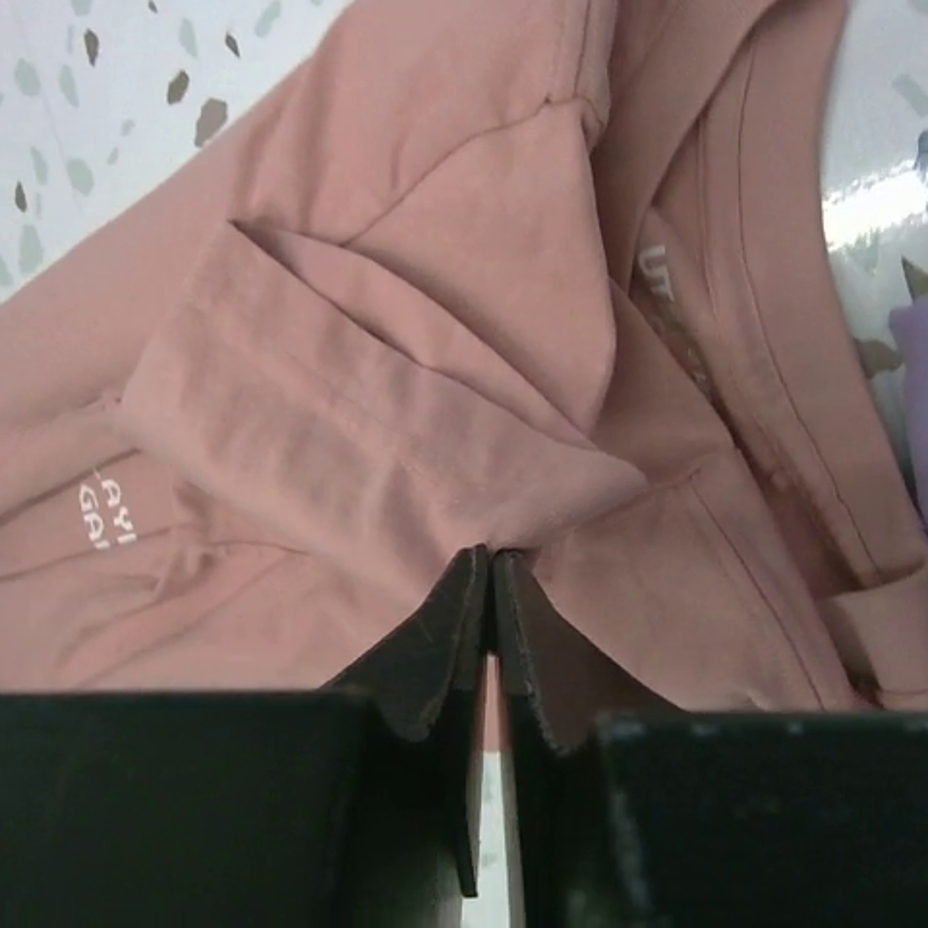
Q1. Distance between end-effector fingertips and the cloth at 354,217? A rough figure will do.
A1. approximately 12 cm

